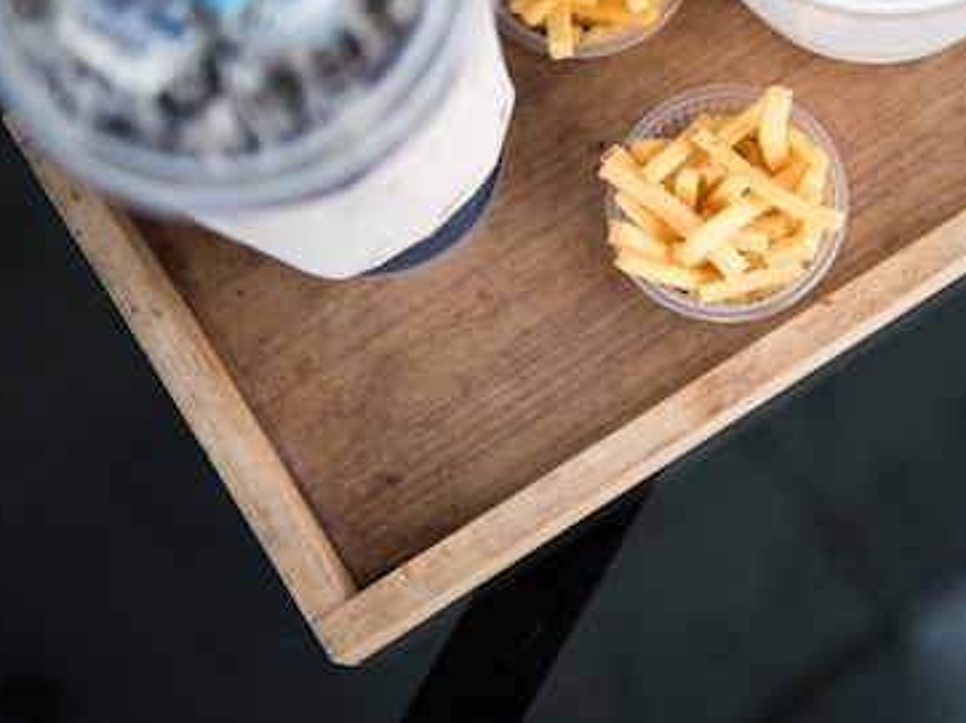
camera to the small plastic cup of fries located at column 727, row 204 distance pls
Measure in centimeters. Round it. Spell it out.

Fifty-eight centimetres

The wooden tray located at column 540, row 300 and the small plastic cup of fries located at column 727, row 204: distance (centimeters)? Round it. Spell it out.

Five centimetres

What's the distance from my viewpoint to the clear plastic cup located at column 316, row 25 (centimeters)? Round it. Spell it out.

Forty-seven centimetres

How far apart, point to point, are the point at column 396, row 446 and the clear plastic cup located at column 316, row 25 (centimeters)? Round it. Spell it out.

Fifteen centimetres

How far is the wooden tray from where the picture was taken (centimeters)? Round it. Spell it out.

Fifty-nine centimetres

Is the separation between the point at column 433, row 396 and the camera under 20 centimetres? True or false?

False

